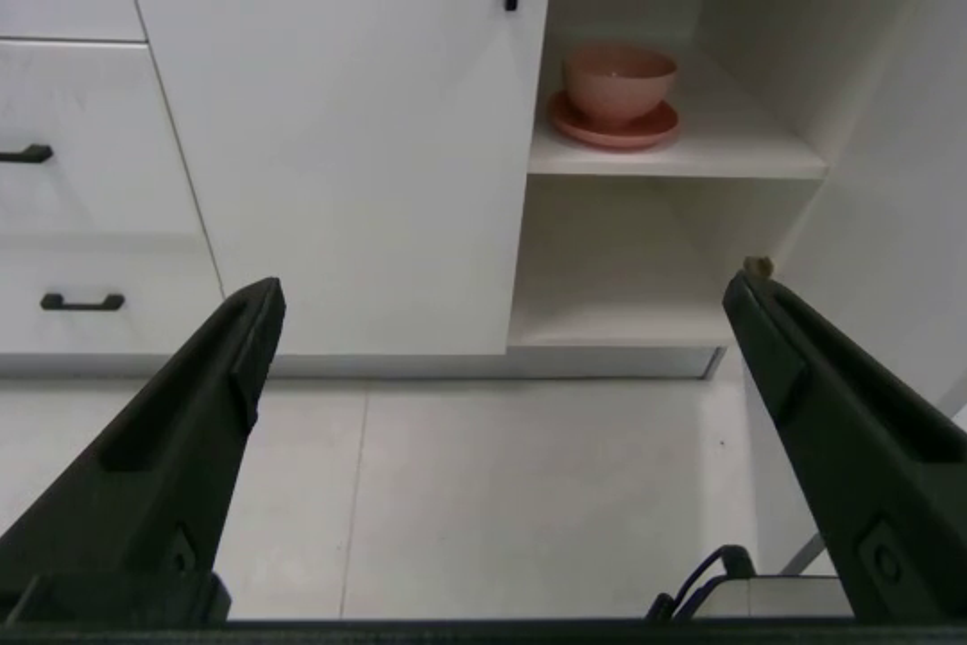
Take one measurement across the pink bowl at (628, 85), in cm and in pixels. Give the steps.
Real span: about 12.8 cm
Opposite edges: (564, 85), (670, 85)
Span in pixels = 670 - 564 = 106 px
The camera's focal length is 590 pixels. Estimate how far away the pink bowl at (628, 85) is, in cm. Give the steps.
Distance from the camera = focal length * real span / span in pixels = 590 * 12.8 / 106 = 71.2 cm
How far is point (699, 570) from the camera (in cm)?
73.3
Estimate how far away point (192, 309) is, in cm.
79.0
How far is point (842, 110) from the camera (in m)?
0.69
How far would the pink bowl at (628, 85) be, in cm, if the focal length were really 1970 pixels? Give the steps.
Distance from the camera = focal length * real span / span in pixels = 1970 * 12.8 / 106 = 237.9 cm
